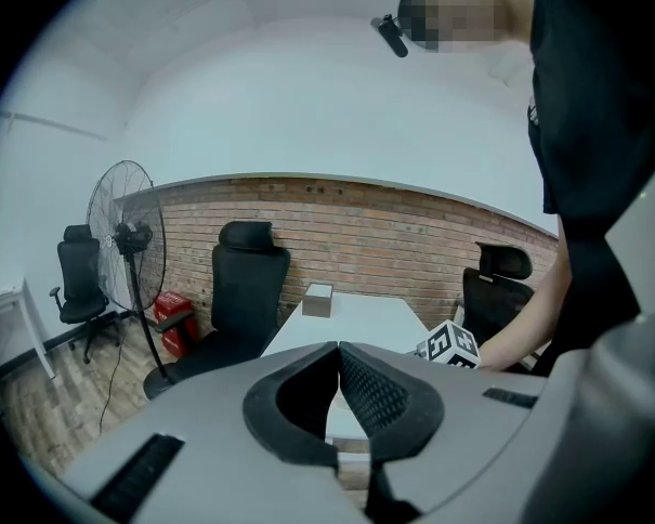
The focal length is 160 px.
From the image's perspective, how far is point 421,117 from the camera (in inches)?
27.50

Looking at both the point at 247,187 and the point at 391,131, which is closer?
the point at 391,131

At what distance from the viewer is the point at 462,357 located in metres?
0.173

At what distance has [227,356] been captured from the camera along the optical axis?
28.73 inches

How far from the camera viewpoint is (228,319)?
91.2 cm

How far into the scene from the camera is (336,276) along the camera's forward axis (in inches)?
40.71

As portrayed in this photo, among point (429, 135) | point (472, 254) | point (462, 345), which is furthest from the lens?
point (472, 254)

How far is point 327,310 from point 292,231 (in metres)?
0.555

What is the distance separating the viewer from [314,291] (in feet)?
2.487

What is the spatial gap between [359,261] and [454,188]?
29.07 inches

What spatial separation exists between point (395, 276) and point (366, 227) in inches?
14.55

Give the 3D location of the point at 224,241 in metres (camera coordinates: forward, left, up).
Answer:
(0.901, 0.622, 0.119)

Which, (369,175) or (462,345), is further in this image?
(369,175)

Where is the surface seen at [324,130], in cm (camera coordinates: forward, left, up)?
(76.9, 2.6, 73.8)

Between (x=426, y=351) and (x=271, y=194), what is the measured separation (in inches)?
43.02

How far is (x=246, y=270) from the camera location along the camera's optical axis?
3.047 ft

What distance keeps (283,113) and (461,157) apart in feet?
3.697

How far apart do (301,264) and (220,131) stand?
1063 mm

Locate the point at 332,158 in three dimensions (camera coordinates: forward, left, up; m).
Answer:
(0.797, -0.025, 0.561)

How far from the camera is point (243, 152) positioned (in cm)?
82.3

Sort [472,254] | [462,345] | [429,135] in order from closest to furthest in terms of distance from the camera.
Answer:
[462,345] → [429,135] → [472,254]

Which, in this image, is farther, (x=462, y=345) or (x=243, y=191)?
(x=243, y=191)

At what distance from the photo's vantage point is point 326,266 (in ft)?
3.376
